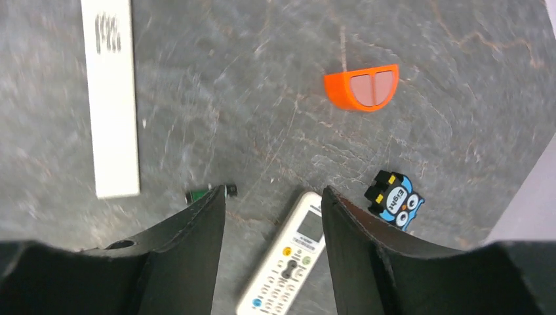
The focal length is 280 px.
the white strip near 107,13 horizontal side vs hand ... left
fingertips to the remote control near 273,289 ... 149 millimetres
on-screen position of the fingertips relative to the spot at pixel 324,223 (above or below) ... above
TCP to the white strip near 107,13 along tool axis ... 114 millimetres
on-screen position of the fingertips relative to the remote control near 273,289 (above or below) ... above
